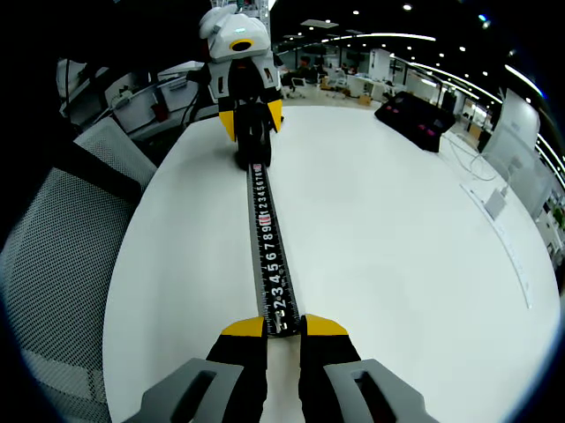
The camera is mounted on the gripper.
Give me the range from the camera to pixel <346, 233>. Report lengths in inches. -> I'd estimate 7.0 inches.
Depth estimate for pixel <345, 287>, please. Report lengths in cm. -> The depth is 14.1 centimeters.
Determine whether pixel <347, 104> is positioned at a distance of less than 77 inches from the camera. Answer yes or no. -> no
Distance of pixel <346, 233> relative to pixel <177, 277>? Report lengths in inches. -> About 6.6 inches.
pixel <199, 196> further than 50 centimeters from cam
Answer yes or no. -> no
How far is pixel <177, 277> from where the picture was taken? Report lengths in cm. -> That's 15.0 centimeters.
